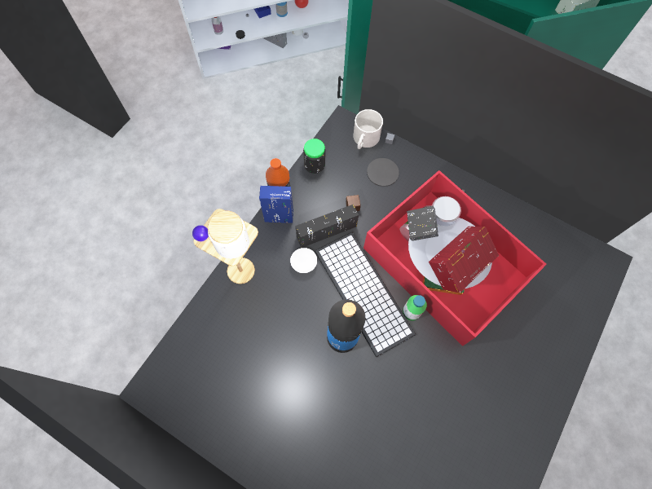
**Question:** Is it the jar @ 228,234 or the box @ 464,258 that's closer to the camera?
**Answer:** The jar.

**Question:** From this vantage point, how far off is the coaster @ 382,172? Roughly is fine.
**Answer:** About 1.6 metres.

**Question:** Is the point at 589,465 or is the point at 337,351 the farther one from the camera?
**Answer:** The point at 589,465.

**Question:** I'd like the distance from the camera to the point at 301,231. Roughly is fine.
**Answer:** About 1.4 metres.

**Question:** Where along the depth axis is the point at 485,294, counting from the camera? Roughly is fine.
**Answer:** About 1.4 metres.

